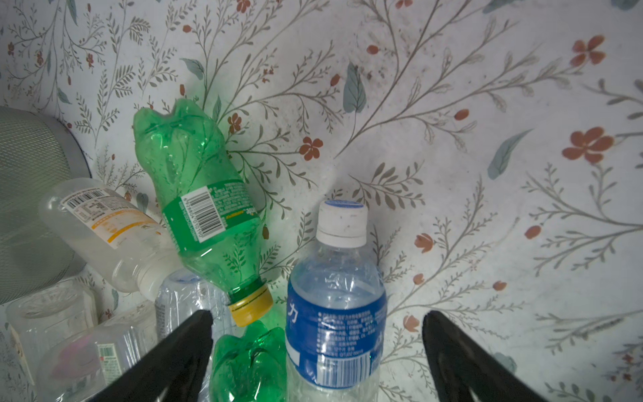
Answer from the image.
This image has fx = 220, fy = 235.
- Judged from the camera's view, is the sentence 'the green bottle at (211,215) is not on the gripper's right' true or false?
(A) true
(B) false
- A
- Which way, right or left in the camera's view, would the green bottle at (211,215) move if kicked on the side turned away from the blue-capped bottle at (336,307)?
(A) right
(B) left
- A
